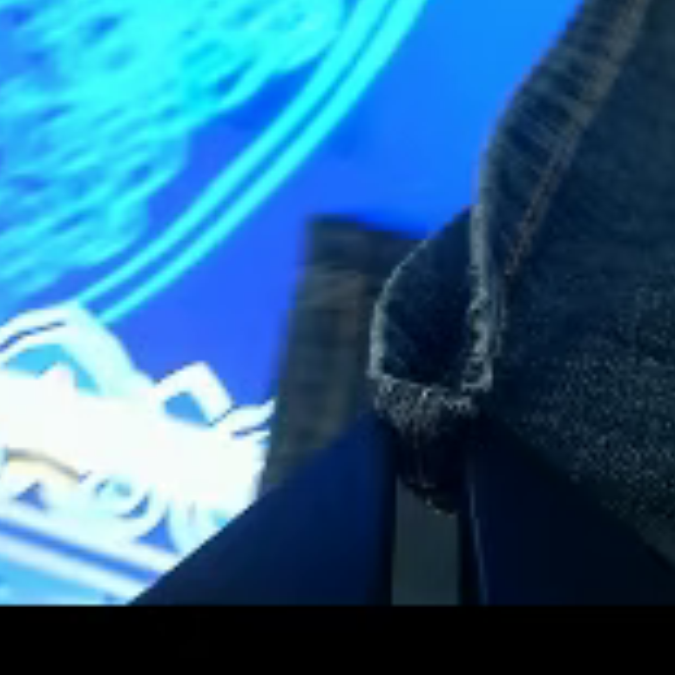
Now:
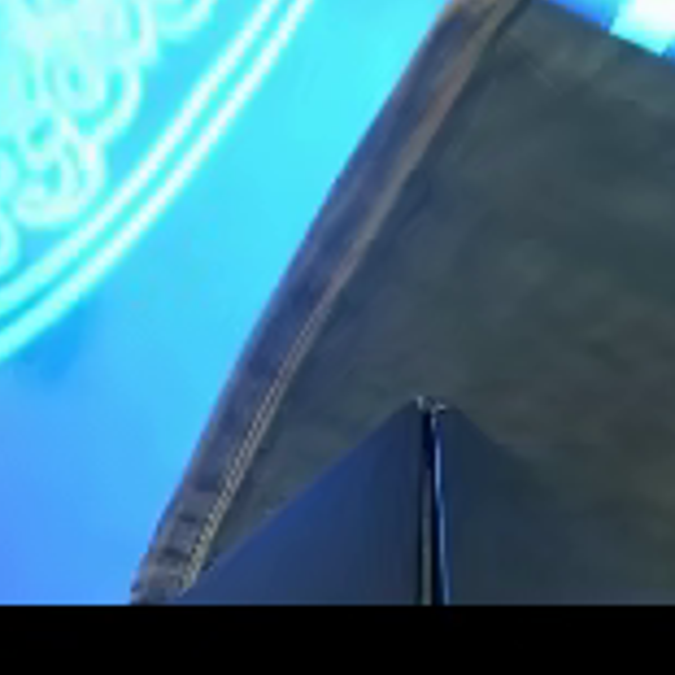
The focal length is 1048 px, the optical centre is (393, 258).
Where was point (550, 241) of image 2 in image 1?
out of view
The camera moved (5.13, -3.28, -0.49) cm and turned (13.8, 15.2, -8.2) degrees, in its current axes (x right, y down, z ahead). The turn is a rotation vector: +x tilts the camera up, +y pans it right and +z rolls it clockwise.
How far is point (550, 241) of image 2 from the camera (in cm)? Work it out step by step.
Match in image 1: out of view, so can't triangulate
Depth by eye: about 32.9 cm
